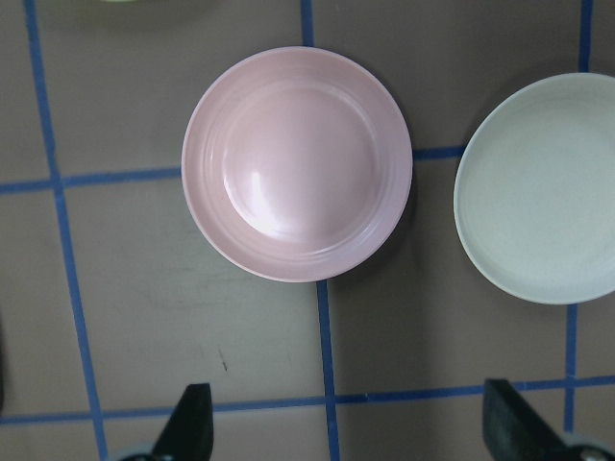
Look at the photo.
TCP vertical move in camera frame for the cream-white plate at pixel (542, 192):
Up.
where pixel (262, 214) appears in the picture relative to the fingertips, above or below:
Above.
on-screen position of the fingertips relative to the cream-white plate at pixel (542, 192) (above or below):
Below.
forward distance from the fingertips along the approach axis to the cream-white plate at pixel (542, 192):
25 centimetres.
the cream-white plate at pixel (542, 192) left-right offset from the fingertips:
Right: 20 centimetres.
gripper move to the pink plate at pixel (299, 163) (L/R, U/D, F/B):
Left: 2 centimetres, then up: 9 centimetres, then forward: 26 centimetres.
